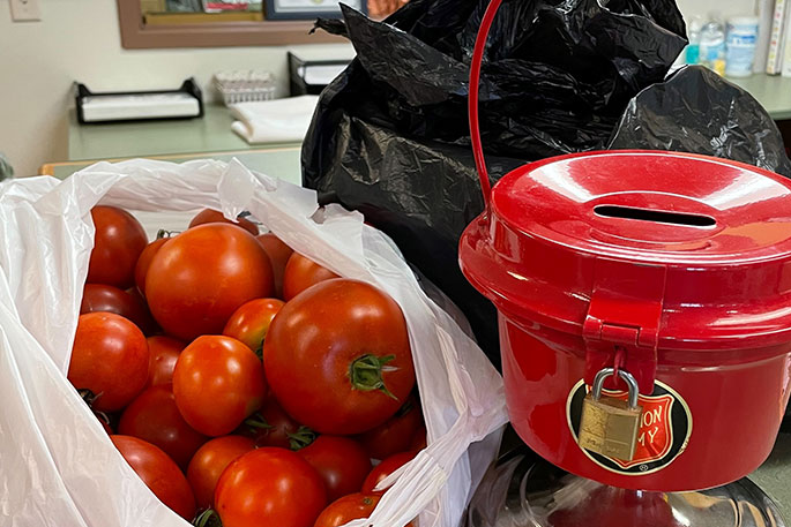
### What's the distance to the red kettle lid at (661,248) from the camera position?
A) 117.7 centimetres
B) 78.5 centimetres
B)

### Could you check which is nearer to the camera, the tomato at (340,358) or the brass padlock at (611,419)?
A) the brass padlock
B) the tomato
A)

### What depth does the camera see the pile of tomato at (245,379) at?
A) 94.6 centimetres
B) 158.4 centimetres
A)

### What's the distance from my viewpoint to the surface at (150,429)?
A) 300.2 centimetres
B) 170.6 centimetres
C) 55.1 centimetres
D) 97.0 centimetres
D)

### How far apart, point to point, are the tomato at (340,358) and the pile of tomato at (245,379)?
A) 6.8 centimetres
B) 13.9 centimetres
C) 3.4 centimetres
A)

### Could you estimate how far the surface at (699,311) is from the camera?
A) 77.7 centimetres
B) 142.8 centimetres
A)

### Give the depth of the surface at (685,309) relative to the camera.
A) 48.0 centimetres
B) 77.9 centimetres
B)

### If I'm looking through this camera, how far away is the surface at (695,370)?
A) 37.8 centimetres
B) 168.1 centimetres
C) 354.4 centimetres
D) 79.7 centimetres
D)

